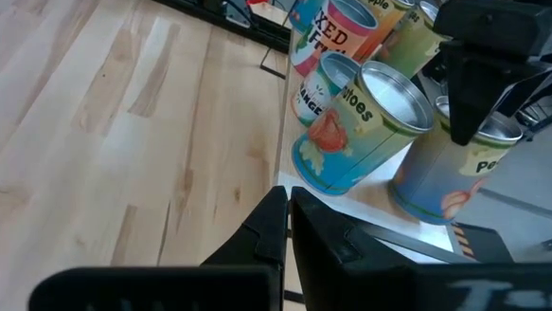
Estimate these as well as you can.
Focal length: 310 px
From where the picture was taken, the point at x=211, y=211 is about 37.6 centimeters away.
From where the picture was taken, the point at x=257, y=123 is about 50.2 centimeters away.
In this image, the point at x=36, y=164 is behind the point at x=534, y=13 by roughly 15.3 centimeters.
